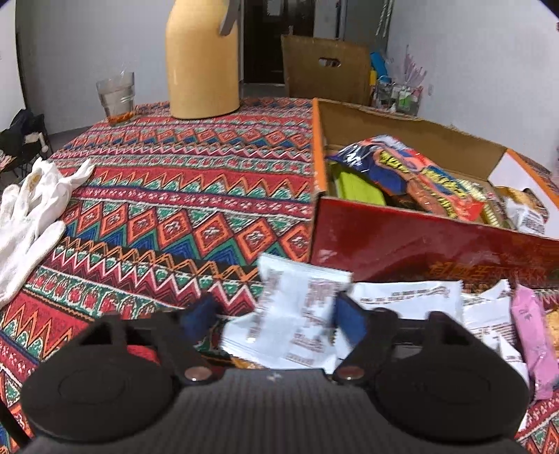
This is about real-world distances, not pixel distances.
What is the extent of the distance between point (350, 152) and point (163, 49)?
2.709m

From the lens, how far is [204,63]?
364mm

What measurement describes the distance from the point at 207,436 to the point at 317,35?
4.816 m

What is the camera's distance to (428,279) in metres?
0.165

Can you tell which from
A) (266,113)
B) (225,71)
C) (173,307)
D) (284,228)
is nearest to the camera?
(173,307)

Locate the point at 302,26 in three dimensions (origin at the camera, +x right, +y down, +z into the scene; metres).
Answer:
(0.451, -3.453, 3.337)

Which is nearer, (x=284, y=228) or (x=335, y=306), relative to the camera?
(x=335, y=306)

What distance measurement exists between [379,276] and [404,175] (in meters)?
0.084

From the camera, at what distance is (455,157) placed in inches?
12.15

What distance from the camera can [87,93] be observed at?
2185 mm

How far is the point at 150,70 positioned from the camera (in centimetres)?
208.5

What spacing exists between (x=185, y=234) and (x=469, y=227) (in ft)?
0.685

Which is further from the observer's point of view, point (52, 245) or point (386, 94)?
point (386, 94)

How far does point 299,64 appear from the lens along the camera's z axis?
872 mm

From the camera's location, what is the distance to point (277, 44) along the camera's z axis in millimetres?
3593

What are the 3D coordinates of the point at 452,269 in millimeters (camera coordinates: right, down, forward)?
(127, 26, 154)

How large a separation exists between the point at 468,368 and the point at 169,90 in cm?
53.4

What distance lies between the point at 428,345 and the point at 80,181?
361 mm

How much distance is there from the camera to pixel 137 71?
2.076 m

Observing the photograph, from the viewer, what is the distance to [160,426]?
38mm

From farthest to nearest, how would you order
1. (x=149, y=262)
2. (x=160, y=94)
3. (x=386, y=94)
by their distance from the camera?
(x=160, y=94), (x=386, y=94), (x=149, y=262)

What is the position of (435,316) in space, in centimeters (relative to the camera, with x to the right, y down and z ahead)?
(6.5, 3.4, 8.8)

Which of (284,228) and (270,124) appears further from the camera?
(270,124)
